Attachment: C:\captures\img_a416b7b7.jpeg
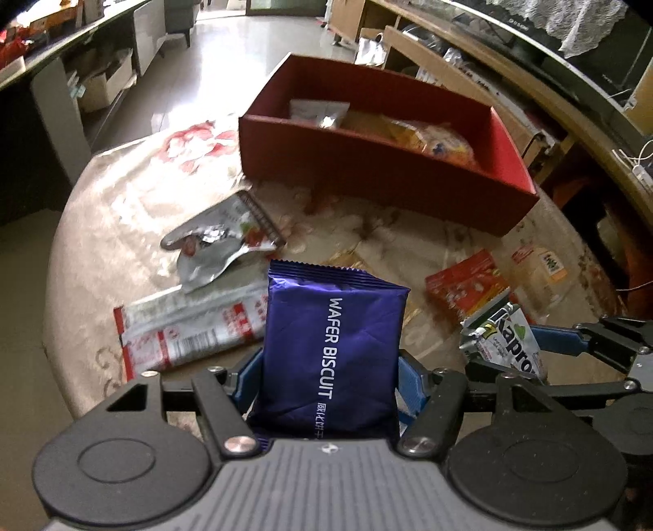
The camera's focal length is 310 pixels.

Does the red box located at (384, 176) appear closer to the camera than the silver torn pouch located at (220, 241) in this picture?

No

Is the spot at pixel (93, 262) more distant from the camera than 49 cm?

No

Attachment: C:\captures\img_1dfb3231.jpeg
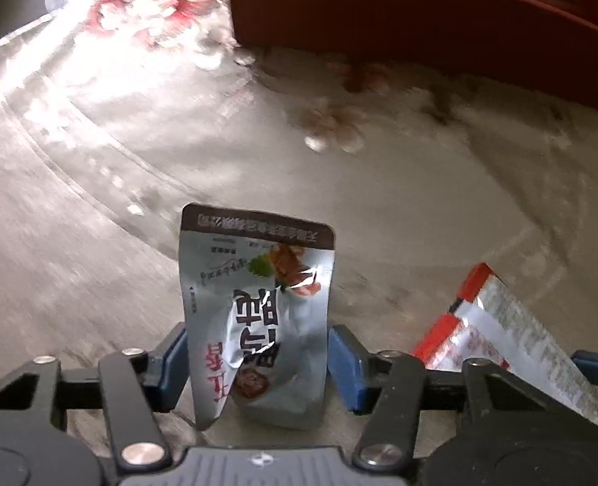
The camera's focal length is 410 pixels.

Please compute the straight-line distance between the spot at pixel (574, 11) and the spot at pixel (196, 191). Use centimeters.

32.1 cm

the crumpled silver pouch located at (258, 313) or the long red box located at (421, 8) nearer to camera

The crumpled silver pouch

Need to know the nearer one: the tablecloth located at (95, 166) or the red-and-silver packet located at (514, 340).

The red-and-silver packet

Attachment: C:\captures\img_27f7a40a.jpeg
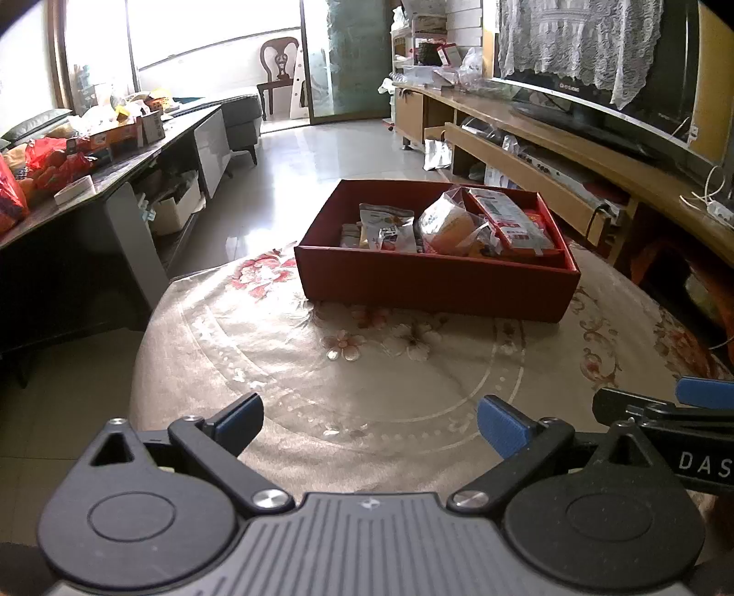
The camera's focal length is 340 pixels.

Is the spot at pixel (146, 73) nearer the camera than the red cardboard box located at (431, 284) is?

No

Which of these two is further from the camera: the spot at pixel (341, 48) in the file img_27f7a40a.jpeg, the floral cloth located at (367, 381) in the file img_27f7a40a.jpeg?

The spot at pixel (341, 48) in the file img_27f7a40a.jpeg

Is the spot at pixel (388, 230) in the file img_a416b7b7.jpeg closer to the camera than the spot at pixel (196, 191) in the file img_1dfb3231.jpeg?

No

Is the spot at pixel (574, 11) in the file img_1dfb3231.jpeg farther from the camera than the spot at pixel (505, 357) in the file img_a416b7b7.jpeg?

Yes

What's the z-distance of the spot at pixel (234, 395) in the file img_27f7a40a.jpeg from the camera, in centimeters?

29.0 cm

